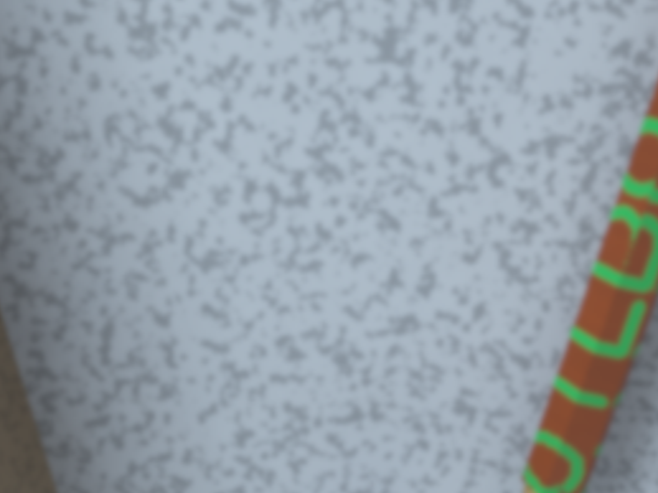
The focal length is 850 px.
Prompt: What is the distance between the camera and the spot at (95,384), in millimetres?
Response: approximately 133 millimetres

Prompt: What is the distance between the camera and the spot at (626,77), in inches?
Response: approximately 4.6 inches

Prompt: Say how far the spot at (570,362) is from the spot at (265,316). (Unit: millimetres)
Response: approximately 46 millimetres

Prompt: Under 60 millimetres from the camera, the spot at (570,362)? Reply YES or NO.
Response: NO

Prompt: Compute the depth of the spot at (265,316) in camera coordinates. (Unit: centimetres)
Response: approximately 12.9 centimetres

